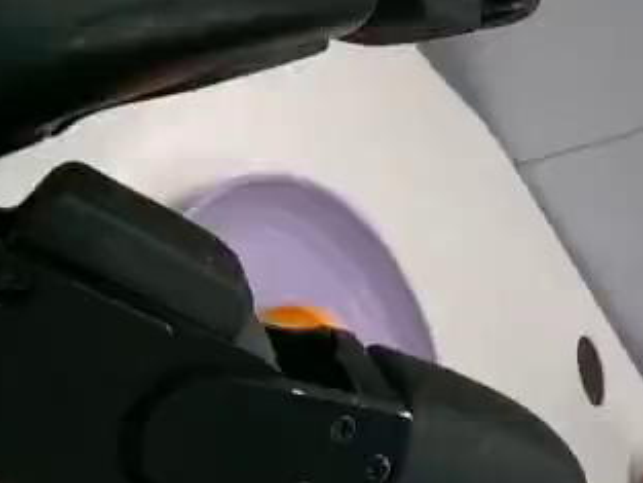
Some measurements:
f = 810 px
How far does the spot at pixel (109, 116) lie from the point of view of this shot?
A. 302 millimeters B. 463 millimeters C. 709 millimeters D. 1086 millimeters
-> A.
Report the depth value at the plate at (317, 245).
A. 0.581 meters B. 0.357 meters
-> B.
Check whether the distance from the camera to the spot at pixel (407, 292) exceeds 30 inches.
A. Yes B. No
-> B.
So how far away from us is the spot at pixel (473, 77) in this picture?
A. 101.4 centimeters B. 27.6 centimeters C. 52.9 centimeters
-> C.
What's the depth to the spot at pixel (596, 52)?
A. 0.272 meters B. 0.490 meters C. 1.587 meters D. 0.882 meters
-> B.
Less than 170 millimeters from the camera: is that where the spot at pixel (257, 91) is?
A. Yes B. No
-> B.
